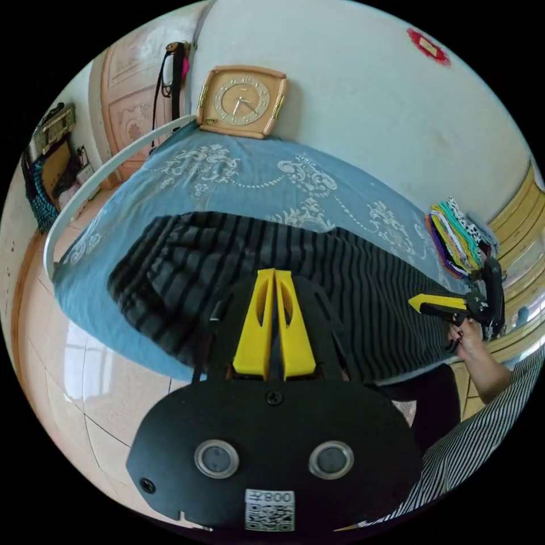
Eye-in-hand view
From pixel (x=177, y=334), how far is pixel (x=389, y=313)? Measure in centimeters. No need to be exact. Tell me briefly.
About 50 centimetres.
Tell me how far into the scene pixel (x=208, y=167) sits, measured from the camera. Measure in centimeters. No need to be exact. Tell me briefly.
Around 50 centimetres.
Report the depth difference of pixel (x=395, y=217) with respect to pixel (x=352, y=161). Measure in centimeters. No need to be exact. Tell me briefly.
Looks like -12 centimetres.
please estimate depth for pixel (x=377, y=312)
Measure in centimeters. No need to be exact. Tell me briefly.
Estimated at 37 centimetres.
